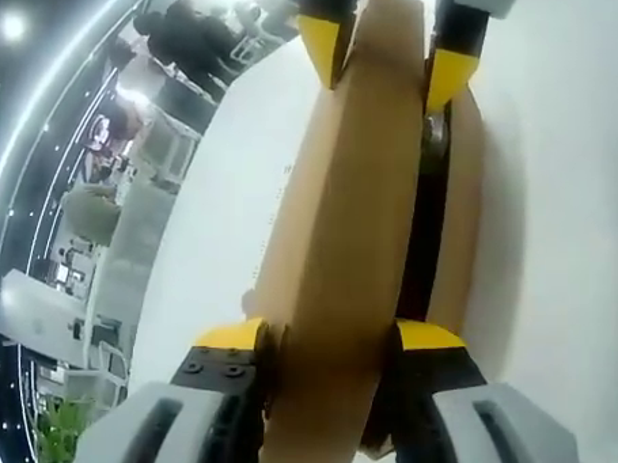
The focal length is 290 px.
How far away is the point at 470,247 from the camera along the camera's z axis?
0.672 ft

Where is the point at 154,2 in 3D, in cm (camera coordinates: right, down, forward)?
(-280.2, -384.8, 321.8)

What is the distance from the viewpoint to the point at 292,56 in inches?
25.17

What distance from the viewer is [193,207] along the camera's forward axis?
2.348 ft

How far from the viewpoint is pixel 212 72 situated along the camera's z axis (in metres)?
2.418

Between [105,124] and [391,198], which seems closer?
[391,198]

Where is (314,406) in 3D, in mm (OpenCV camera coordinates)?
(1, 67, 95)

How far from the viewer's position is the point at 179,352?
0.513 metres

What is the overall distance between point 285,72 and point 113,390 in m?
2.562

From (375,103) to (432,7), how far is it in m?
0.416

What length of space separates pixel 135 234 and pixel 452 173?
0.939 m

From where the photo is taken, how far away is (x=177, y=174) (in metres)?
2.190

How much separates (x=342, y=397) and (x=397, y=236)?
6.8 cm

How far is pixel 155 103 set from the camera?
217.5 centimetres

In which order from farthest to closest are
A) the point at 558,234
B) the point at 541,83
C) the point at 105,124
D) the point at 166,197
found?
the point at 105,124
the point at 166,197
the point at 541,83
the point at 558,234

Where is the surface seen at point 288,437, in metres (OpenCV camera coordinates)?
(-0.009, 0.082, 0.091)

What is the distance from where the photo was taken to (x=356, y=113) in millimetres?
118

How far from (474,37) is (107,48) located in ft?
17.833

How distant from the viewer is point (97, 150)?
7.751ft

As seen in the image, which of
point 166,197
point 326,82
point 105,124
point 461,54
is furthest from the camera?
point 105,124

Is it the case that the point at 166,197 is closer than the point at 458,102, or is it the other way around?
the point at 458,102

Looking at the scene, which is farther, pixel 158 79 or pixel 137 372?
pixel 158 79

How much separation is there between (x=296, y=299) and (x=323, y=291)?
0.010 meters
